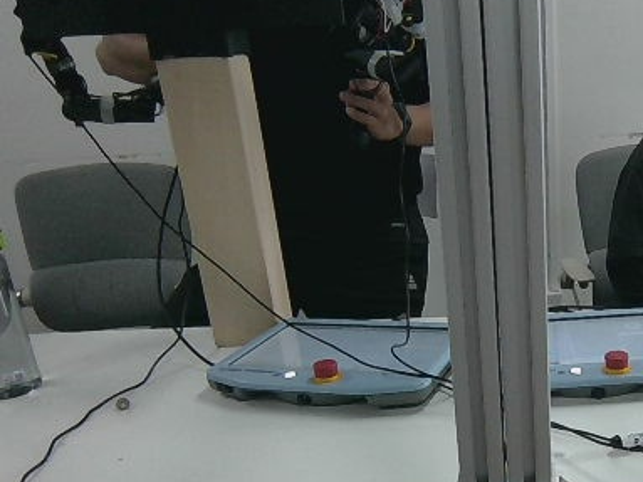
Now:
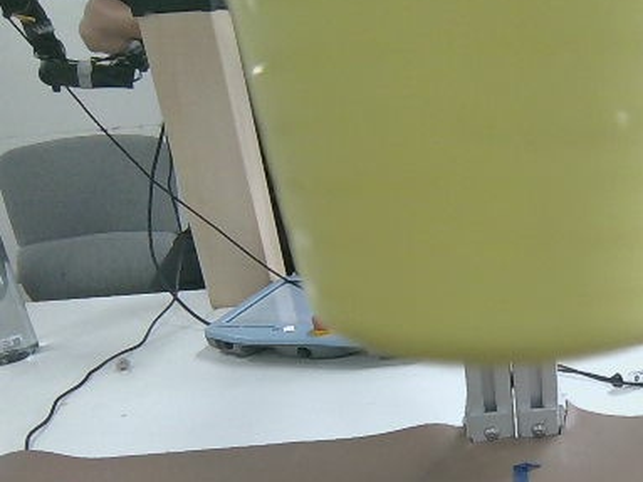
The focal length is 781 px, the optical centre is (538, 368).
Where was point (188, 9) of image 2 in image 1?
[206, 54]
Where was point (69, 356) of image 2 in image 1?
[71, 393]
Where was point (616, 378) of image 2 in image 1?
[616, 440]
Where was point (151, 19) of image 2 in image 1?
[168, 63]
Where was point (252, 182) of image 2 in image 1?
[262, 224]
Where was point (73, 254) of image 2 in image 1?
[85, 279]
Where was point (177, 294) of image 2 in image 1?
[181, 332]
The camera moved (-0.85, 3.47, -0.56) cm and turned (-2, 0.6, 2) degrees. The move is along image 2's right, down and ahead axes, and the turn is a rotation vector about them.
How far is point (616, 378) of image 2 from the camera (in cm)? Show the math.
Match in image 1: (616, 440)
Lens distortion: small
With the camera's turn undone = (616, 440) rotated by (2, -0.6, -2) degrees = (610, 410)
Shift in y = 410 - 378 = 32 px
Pixels from centre = 410 - 368 = 42 px
Depth = (focal length * move down - pixels from centre * move ahead) / shift = (781 * 3.47 - 42 * (-0.56)) / 32 = (2710.07 - (-23.52)) / 32 = 2733.59 / 32 = 85.4 cm
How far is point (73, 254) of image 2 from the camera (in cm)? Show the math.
Match in image 1: (85, 279)
Lens distortion: small
With the camera's turn undone = (85, 279) rotated by (2, -0.6, -2) degrees = (69, 267)
Shift in y = 267 - 254 = 13 px
Pixels from centre = 267 - 368 = -101 px
Depth = (focal length * move down - pixels from centre * move ahead) / shift = (781 * 3.47 - (-101) * (-0.56)) / 13 = (2710.07 - 56.56) / 13 = 2653.51 / 13 = 204.1 cm
